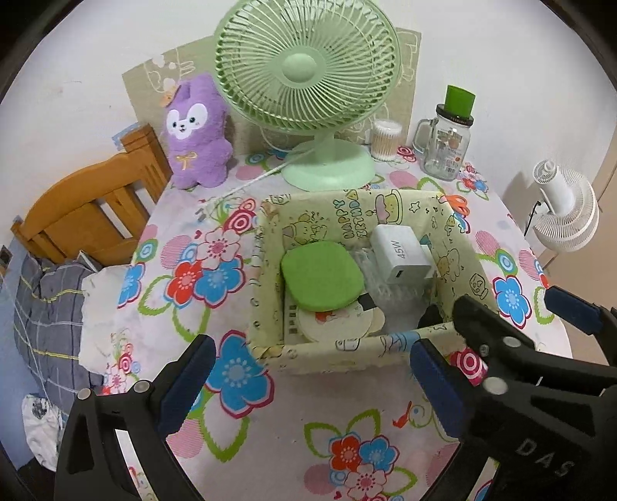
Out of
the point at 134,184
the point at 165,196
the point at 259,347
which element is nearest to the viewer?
the point at 259,347

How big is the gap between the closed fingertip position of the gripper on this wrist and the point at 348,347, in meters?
0.029

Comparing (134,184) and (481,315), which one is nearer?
(481,315)

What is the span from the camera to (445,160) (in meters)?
0.353

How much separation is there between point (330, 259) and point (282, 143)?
350 millimetres

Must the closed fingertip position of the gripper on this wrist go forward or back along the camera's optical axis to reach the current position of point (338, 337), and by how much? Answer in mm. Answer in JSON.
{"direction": "forward", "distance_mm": 68}

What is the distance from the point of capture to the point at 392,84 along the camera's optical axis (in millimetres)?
203

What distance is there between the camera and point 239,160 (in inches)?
17.89

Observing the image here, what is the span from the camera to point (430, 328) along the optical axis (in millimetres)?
146

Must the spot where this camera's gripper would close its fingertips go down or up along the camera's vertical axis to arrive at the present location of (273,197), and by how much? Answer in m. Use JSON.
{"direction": "up", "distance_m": 0.105}

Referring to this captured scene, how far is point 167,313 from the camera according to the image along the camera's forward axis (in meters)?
0.268

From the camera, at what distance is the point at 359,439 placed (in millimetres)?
185

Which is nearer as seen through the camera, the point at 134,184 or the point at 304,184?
the point at 304,184

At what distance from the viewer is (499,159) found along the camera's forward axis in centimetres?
48.1

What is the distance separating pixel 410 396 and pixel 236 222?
330 millimetres

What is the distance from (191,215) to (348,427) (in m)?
0.391

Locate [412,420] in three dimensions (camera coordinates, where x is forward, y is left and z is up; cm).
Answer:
(18.9, -10.2, -15.3)

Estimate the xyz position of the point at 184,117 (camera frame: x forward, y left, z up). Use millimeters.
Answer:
(308, 223, 267)

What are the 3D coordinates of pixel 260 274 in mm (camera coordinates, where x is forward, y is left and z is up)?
(184, 40, -4)

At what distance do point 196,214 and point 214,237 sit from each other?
75 millimetres

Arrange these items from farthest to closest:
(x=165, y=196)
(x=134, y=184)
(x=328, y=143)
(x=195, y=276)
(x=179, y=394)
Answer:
(x=134, y=184) > (x=165, y=196) > (x=328, y=143) > (x=195, y=276) > (x=179, y=394)

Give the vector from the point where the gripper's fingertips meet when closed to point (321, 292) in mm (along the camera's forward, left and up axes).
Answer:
(89, -9, 14)

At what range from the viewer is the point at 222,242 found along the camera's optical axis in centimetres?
32.7

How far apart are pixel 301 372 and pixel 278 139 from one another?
450 millimetres

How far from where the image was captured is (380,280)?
238 mm

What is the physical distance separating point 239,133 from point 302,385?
477 mm

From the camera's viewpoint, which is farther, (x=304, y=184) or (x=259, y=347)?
(x=304, y=184)
